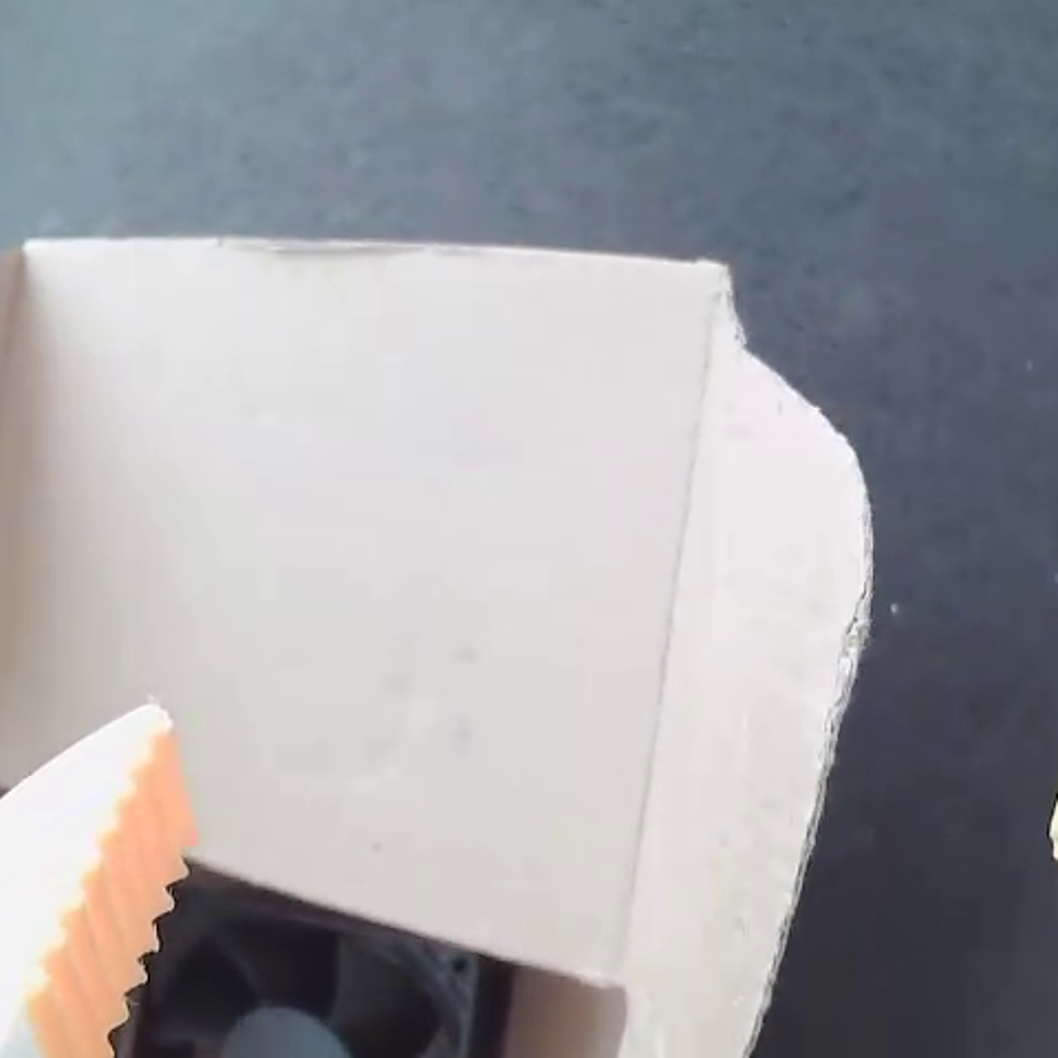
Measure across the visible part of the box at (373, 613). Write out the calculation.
Actual size ≈ 12.6 cm
Opposite edges: (365, 918), (384, 246)
Apparent size = √((384 - 365)² + (918 - 246)²) = 672 px
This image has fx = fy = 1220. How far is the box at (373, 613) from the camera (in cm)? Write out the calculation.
Depth = focal length × actual size / apparent size = 1220 × 12.6 / 672 = 22.9 cm
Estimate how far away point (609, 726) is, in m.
0.20
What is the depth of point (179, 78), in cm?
45.3
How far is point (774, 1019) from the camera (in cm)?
28.2
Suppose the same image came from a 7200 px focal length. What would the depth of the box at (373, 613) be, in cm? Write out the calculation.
Depth = focal length × actual size / apparent size = 7200 × 12.6 / 672 = 135.0 cm
